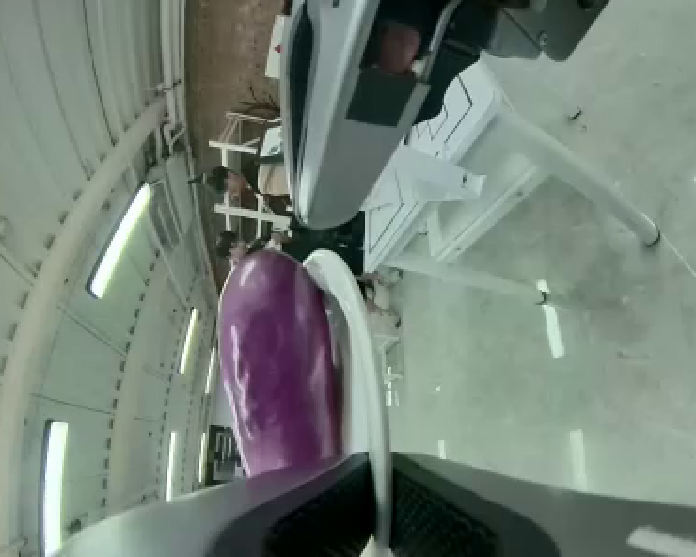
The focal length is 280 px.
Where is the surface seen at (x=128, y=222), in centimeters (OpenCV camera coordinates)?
(-193.4, -53.3, 223.8)

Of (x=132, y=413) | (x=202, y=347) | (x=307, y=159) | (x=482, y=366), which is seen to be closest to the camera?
(x=307, y=159)

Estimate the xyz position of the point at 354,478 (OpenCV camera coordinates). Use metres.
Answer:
(0.001, 0.067, 0.081)

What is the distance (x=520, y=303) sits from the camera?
115.6cm

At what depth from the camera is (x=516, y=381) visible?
1.08 metres

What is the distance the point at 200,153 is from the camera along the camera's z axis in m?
3.42

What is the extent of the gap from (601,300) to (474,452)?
3.093 ft

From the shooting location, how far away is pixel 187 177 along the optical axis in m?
3.61

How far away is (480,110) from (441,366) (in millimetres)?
1497

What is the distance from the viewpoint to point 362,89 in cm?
7.9

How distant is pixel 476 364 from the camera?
1.34m

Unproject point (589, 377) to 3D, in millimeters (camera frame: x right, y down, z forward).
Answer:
(853, 330, 760)

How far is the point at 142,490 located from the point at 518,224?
15.129 ft

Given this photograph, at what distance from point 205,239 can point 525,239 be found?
15.189 feet

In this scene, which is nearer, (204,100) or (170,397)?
(204,100)

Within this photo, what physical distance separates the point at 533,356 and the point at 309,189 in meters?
1.26

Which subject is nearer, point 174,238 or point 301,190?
point 301,190

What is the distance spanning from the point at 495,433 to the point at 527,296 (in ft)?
2.18

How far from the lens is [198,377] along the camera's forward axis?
13.730 feet

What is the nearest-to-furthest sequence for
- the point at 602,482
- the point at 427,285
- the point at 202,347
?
1. the point at 602,482
2. the point at 427,285
3. the point at 202,347

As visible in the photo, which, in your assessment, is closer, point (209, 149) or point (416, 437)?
point (416, 437)

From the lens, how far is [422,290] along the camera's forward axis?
2.01 metres

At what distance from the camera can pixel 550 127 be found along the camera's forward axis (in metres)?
1.10
